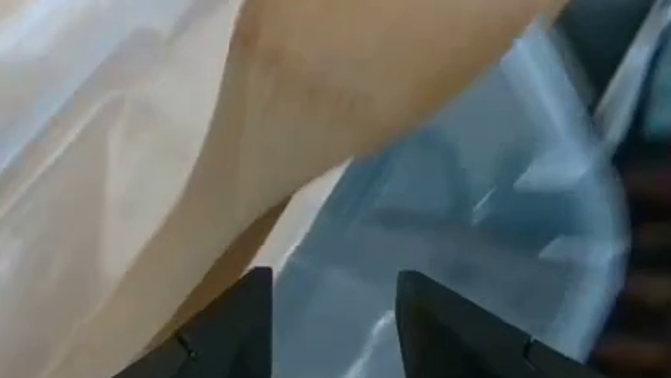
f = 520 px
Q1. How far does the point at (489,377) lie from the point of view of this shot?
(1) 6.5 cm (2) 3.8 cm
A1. (1) 6.5 cm

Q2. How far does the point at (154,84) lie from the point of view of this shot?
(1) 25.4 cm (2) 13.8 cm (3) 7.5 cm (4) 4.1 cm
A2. (1) 25.4 cm

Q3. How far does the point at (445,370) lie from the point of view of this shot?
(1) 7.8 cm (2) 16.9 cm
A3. (1) 7.8 cm

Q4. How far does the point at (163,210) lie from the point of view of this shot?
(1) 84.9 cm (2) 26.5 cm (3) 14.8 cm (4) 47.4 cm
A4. (2) 26.5 cm

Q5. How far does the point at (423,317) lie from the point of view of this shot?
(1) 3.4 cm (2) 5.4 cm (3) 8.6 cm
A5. (3) 8.6 cm

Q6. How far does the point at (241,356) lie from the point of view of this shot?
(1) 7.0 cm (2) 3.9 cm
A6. (1) 7.0 cm

